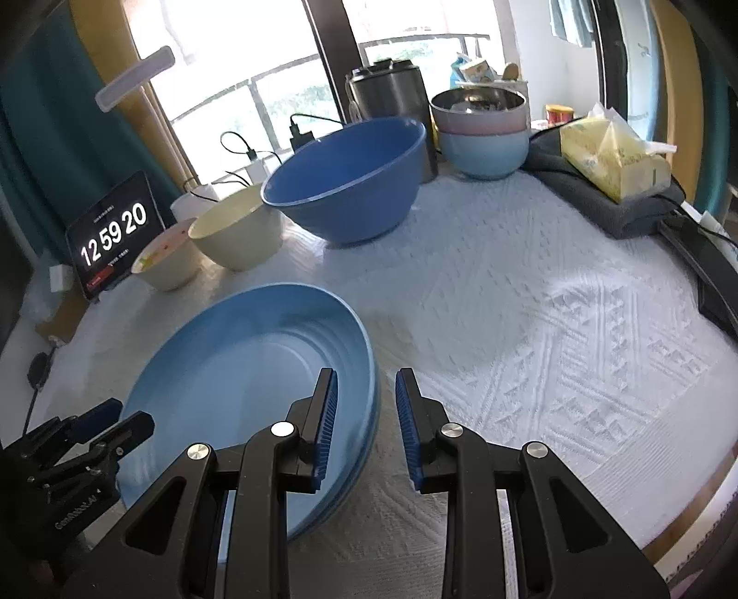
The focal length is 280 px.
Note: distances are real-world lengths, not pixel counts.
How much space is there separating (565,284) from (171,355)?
1.032 feet

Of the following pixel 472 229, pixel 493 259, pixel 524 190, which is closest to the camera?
pixel 493 259

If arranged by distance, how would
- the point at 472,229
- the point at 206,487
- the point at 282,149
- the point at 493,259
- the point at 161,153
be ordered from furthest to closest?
the point at 282,149 > the point at 161,153 > the point at 472,229 > the point at 493,259 > the point at 206,487

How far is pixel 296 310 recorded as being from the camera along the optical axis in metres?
0.20

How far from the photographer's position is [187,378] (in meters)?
0.19

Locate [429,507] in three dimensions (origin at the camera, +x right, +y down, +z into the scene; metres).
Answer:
(0.032, 0.102, 0.110)

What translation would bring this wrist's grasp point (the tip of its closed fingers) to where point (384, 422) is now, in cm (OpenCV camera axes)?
(1.0, 3.3, 2.2)

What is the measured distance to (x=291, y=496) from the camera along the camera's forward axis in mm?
112

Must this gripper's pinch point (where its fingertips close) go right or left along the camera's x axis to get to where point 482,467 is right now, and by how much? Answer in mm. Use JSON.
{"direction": "right", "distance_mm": 29}

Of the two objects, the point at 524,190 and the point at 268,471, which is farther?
the point at 524,190

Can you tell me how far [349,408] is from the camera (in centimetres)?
14.4

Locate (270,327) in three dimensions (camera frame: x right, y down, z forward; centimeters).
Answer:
(-7.1, 2.0, 20.5)

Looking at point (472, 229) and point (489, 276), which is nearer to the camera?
point (489, 276)

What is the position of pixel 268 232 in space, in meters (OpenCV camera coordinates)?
(-0.103, -0.073, 0.284)

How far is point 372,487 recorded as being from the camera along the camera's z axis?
0.12 m

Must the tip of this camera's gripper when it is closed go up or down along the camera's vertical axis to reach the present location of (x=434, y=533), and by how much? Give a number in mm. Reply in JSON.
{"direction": "down", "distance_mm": 76}

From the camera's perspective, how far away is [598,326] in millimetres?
143

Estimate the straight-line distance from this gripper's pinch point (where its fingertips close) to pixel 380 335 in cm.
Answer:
6.8

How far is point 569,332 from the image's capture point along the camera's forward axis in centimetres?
14.9

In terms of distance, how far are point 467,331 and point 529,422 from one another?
0.239 feet

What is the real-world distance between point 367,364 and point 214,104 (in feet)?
7.00

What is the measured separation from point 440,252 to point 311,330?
0.13 metres

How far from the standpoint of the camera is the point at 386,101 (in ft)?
0.85

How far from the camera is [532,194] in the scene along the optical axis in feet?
0.86

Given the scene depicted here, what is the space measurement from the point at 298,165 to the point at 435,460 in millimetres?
315

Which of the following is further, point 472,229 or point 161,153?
point 161,153

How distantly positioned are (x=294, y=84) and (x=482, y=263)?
6.448ft
